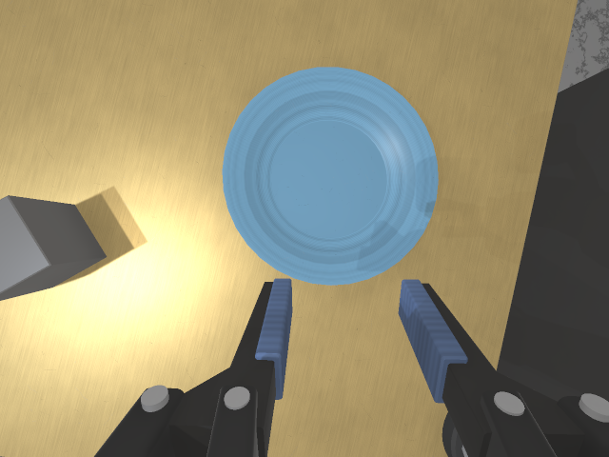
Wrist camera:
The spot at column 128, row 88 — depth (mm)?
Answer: 314 millimetres
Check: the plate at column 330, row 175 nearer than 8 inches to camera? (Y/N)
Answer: N
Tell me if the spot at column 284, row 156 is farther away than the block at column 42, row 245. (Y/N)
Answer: Y
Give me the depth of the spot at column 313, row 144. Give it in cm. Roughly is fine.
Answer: 33 centimetres
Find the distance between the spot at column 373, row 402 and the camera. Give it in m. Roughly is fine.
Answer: 0.33 metres
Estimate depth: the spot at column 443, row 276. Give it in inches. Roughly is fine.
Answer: 13 inches
